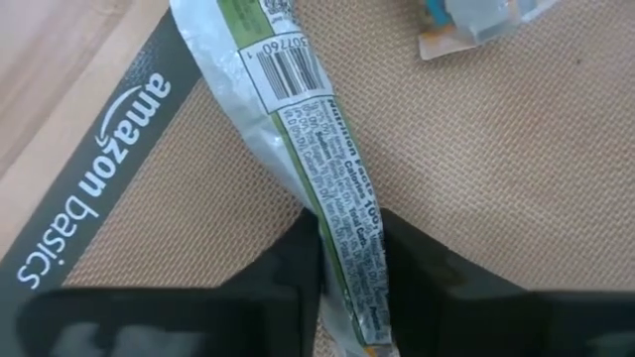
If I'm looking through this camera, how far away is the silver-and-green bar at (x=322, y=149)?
Around 8.8 cm.
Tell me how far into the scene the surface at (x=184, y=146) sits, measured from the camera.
Around 11.5 cm.
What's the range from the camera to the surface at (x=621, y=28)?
Around 10.5 cm.
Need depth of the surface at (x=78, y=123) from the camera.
Around 11.8 cm.
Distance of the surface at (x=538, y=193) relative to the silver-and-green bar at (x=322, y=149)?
Around 7.5 cm.
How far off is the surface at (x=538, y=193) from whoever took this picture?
Around 10.6 cm.
